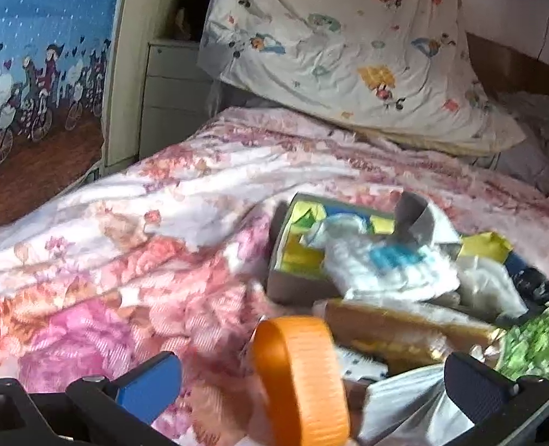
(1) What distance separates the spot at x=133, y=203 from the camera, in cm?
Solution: Roughly 52.4 centimeters.
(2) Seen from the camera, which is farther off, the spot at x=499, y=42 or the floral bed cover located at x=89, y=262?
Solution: The spot at x=499, y=42.
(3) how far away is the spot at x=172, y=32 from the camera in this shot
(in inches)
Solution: Roughly 65.7 inches.
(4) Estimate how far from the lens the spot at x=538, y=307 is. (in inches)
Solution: Roughly 14.2 inches.
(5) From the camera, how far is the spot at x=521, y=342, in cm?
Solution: Roughly 32.0 centimeters.
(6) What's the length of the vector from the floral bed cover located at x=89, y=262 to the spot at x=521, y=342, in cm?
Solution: Roughly 42.9 centimeters.
